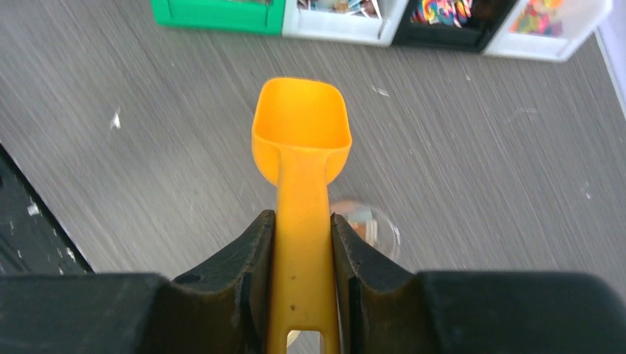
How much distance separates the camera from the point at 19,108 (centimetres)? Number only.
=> 30.6
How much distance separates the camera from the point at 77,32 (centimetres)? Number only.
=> 31.1
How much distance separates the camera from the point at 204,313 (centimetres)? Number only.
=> 4.8
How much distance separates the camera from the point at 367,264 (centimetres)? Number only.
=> 8.4
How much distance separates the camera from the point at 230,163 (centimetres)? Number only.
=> 35.2
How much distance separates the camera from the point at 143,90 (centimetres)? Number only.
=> 32.8
